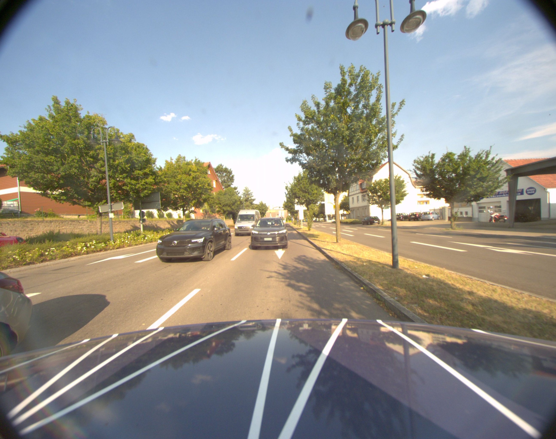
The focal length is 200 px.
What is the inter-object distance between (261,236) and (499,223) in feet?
90.4

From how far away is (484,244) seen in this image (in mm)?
9783

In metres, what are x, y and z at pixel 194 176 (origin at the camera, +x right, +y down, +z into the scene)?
(-8.99, -4.81, 20.70)

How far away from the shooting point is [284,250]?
32.0 ft

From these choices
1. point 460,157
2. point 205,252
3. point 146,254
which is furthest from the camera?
point 460,157

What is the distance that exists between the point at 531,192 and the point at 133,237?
4067 centimetres

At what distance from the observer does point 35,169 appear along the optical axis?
10345mm

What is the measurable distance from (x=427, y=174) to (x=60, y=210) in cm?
3710

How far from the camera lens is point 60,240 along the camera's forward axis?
10384mm

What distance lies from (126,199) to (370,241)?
666 inches

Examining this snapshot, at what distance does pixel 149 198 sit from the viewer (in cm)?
1561

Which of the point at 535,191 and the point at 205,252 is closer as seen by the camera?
the point at 205,252

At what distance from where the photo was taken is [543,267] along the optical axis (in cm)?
570

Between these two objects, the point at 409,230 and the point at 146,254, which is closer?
the point at 146,254

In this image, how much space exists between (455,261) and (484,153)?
50.2 feet

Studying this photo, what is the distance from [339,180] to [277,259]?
4470mm

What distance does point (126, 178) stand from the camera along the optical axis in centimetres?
1301

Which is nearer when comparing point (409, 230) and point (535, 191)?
point (409, 230)

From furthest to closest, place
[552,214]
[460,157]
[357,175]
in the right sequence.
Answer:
[552,214]
[460,157]
[357,175]

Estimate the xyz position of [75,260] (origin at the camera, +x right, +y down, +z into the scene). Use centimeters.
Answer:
(-884, 166, 848)

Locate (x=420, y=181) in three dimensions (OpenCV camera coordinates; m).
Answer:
(14.68, -4.15, 20.24)

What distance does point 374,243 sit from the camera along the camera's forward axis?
11.4 m

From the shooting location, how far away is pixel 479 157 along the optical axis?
1520cm
